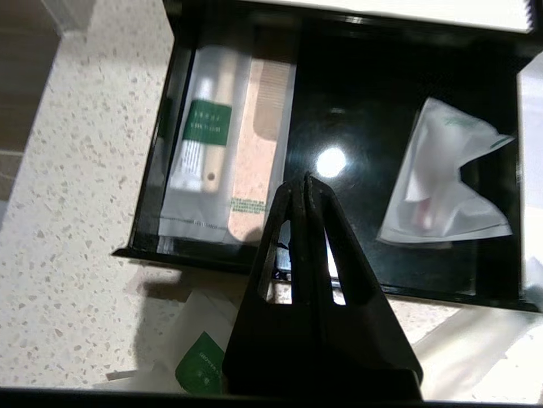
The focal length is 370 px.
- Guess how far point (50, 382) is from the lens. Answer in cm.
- 20.9 centimeters
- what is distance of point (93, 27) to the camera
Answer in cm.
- 28.0 centimeters
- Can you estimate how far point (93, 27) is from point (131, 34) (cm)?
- 3.0 centimeters
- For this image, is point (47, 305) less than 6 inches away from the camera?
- no
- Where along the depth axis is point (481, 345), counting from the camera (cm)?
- 20.5 centimeters
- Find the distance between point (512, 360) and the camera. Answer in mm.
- 212 millimeters
